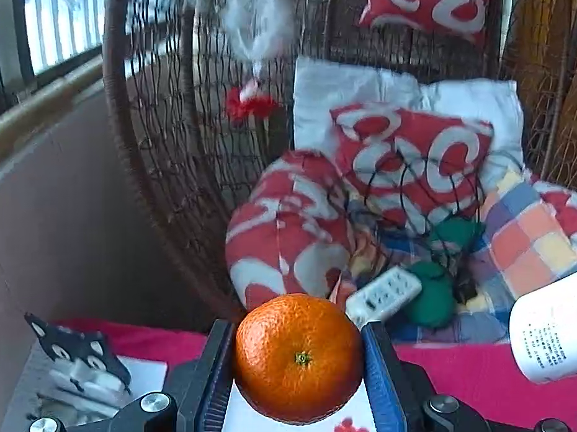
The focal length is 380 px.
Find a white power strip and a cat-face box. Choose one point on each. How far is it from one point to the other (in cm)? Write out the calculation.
White power strip: pixel (383, 298), depth: about 52.9 cm
Cat-face box: pixel (79, 369), depth: about 36.6 cm
Offset across the image: about 37.5 cm
Depth offset = 52.9 - 36.6 = 16.3 cm
Straight-line distance = sqrt(offset across the image^2 + depth offset^2) = sqrt(37.5^2 + 16.3^2) = 40.9 cm
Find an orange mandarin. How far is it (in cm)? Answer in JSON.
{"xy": [299, 360], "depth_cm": 9.9}
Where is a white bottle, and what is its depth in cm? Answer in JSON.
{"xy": [575, 317], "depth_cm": 8.8}
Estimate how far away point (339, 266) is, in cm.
56.6
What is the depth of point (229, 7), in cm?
50.7
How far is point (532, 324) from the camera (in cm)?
10.0
